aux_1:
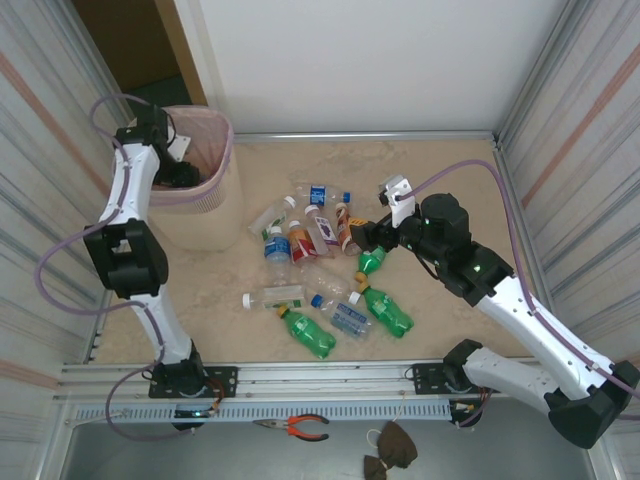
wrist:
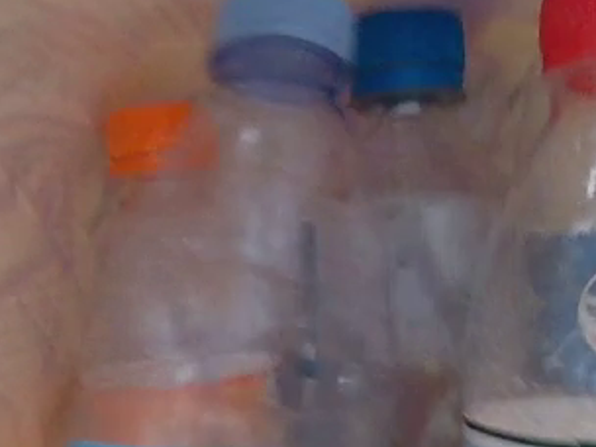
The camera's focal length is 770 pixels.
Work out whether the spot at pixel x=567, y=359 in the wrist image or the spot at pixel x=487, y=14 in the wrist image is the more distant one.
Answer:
Probably the spot at pixel x=487, y=14 in the wrist image.
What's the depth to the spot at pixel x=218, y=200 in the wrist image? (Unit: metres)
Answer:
That's 0.161 m.
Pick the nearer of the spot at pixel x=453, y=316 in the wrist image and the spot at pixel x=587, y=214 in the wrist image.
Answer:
I'd say the spot at pixel x=587, y=214 in the wrist image.
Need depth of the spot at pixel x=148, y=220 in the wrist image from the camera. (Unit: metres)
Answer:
About 0.165 m.
